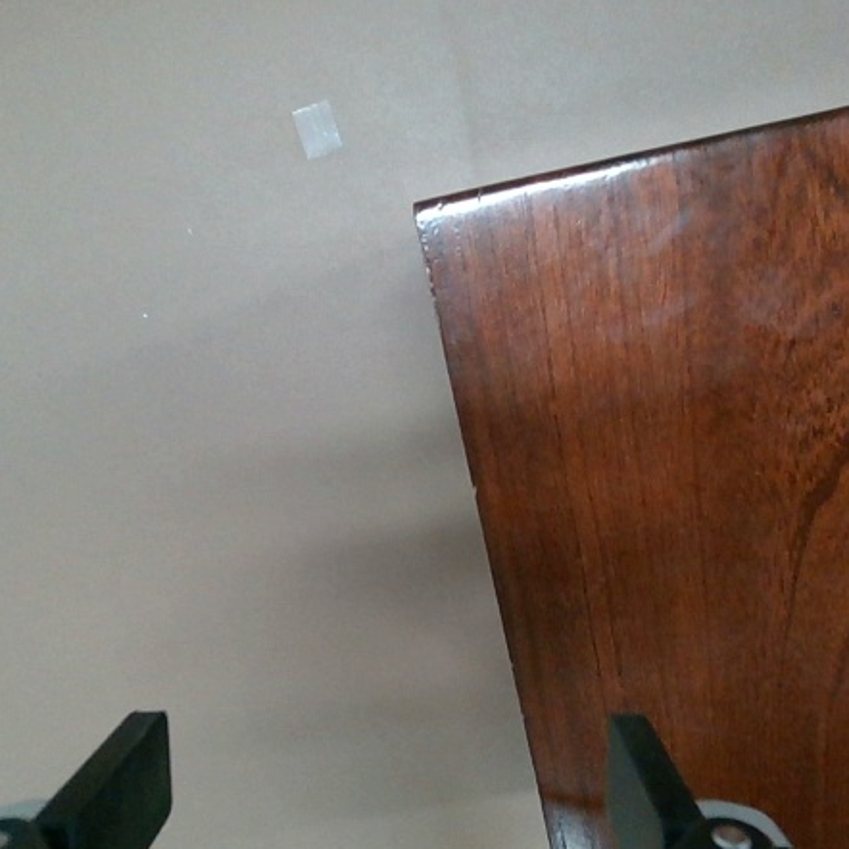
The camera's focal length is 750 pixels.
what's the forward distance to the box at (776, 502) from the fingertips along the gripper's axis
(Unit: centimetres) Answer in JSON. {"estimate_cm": 13.4}
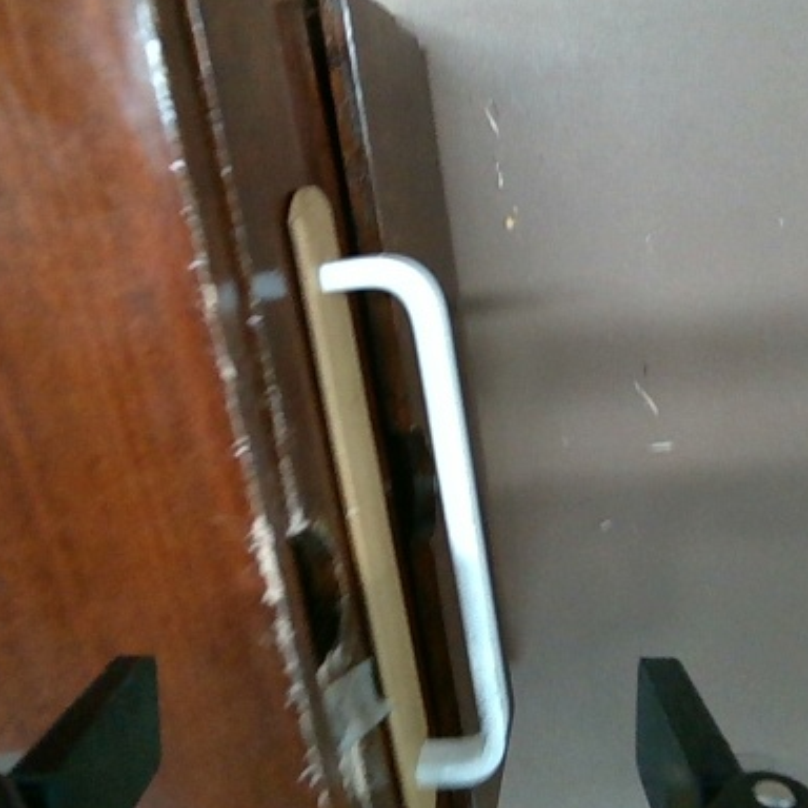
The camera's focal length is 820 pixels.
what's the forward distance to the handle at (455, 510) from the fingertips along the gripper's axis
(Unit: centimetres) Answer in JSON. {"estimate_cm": 6.6}
